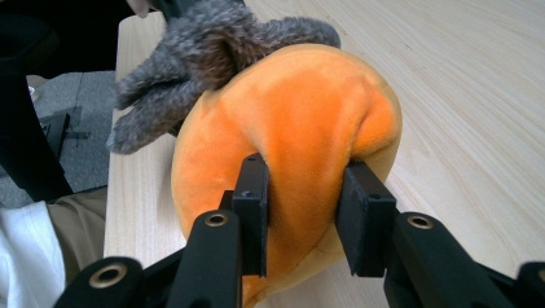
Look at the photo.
1. how much behind the spot at pixel <202, 84> is the spot at pixel <532, 172>
0.097 m
2. What's the as-the-crow-flies distance from the spot at pixel <60, 144> to the spot at pixel <426, 231>?
1.407 m
3. What's the z-distance of the spot at pixel <506, 255> from the camera?
0.180 m
4. What depth would a depth sensor at the camera report for the spot at pixel <440, 26>?
0.370 m
5. Could you estimate how far the spot at pixel <312, 218> is from the camera?
0.094 m
6. In this picture, how far from the camera is the spot at pixel <60, 144>?
1.143 m
